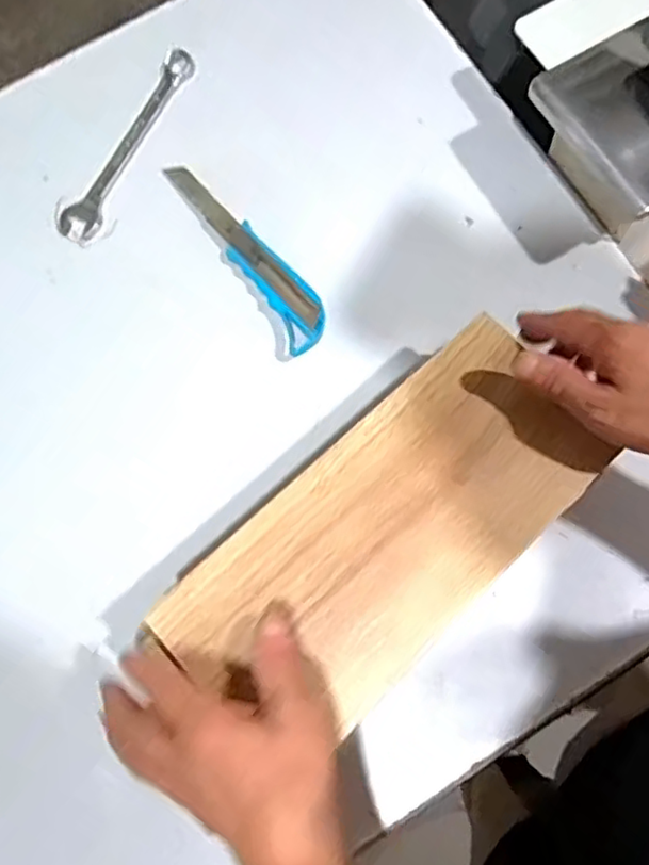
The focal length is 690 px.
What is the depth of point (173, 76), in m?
0.597
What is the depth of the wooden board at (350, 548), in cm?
44.5
